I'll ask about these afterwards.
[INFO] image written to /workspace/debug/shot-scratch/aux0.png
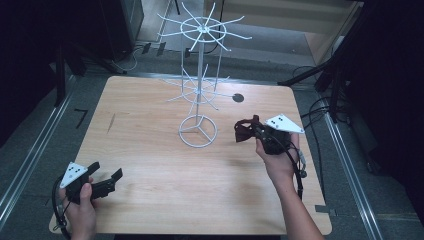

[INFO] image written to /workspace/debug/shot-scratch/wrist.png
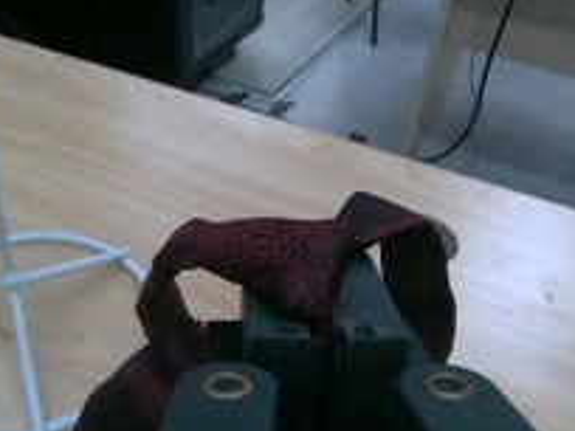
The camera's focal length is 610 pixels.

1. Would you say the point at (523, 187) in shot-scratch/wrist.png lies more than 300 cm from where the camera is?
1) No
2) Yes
1) No
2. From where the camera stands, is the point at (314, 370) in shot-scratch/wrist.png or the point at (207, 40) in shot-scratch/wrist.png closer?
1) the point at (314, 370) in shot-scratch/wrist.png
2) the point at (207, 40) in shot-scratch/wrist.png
1) the point at (314, 370) in shot-scratch/wrist.png
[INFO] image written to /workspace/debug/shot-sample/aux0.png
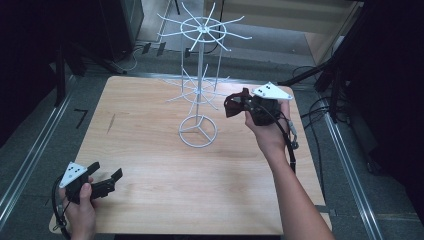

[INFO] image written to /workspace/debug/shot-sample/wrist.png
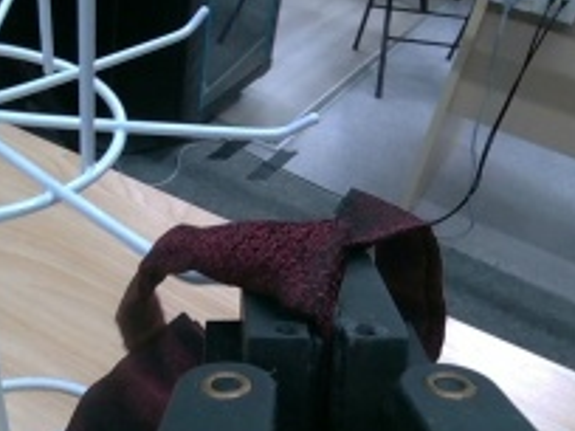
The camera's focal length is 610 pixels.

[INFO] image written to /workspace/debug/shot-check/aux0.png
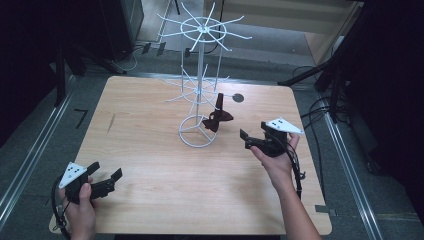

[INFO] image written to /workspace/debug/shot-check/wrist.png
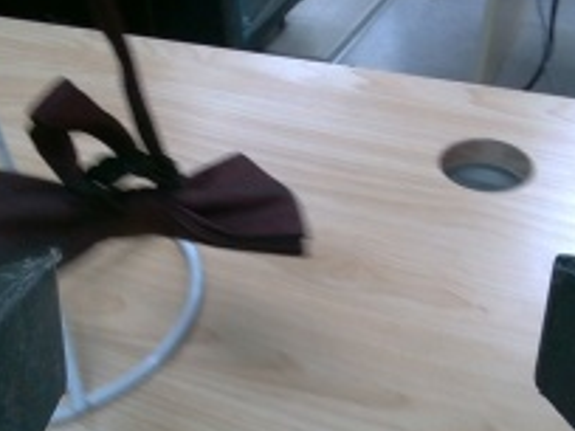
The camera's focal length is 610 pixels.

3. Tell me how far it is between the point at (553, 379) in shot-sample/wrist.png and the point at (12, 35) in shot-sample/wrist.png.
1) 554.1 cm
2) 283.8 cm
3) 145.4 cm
3) 145.4 cm
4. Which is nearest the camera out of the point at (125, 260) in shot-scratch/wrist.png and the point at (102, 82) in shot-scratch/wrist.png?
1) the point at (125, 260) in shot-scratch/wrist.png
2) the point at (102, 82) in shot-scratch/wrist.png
1) the point at (125, 260) in shot-scratch/wrist.png
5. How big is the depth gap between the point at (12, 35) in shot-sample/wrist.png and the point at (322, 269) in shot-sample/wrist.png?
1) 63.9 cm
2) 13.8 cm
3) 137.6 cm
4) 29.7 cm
3) 137.6 cm
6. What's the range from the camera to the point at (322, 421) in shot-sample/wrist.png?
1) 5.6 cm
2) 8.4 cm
2) 8.4 cm
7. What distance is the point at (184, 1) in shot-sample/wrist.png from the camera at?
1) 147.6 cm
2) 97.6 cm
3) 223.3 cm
1) 147.6 cm
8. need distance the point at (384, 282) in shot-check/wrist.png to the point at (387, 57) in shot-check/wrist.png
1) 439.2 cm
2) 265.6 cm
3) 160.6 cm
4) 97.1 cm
3) 160.6 cm
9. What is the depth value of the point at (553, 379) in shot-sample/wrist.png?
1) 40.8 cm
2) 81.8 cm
1) 40.8 cm
